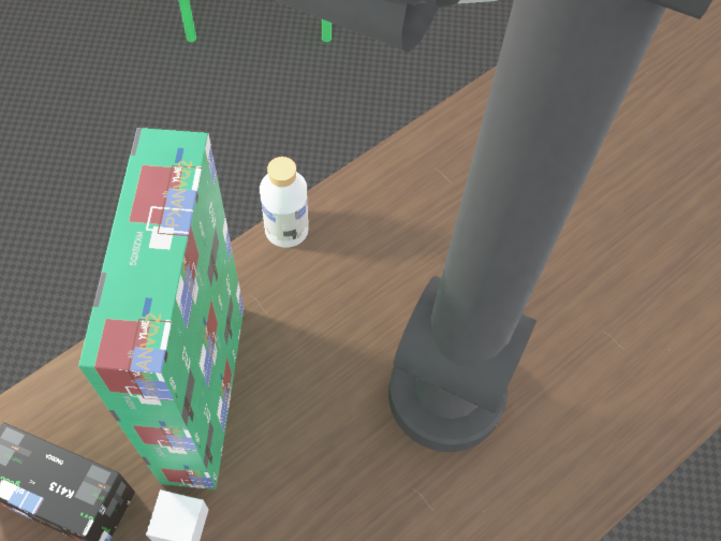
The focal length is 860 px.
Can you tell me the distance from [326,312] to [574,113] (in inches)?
21.56

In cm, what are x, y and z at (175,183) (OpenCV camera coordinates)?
(-14.2, -6.7, 65.0)

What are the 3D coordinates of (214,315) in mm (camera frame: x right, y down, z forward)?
(-132, 40, 768)

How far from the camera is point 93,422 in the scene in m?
0.893

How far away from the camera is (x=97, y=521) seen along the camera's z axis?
2.563 ft

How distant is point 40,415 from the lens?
0.894m

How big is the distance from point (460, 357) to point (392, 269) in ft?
0.886

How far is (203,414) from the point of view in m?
0.754

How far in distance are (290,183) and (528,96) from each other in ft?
1.578

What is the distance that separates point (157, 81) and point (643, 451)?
1792 millimetres

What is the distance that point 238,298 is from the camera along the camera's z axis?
913 mm

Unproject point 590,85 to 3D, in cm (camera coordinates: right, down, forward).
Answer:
(11.5, -9.2, 43.2)

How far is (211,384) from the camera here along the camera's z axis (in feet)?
2.581

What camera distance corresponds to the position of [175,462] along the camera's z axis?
30.77 inches

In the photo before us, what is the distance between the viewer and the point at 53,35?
237.8cm

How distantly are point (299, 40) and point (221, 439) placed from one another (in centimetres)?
173.1

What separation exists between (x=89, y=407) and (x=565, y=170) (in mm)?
607

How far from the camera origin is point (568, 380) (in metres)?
0.934
